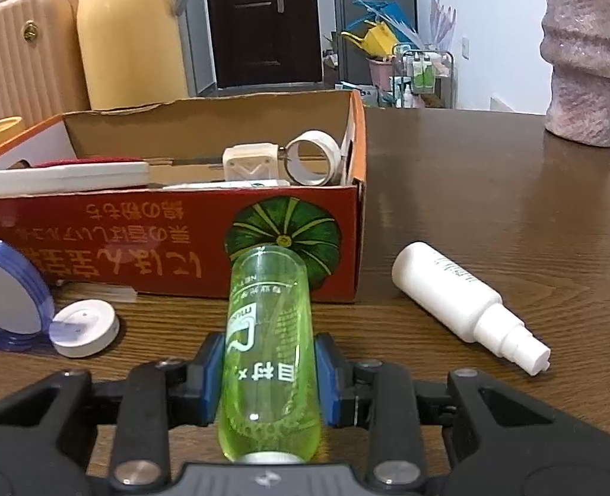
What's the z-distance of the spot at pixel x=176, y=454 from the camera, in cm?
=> 15.9 centimetres
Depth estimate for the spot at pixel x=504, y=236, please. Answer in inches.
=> 11.7 inches
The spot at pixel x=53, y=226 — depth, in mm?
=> 230 millimetres
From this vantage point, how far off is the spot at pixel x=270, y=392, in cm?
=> 11.1 centimetres
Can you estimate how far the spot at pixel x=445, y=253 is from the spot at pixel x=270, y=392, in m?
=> 0.201 metres
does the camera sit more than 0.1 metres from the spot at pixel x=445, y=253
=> yes
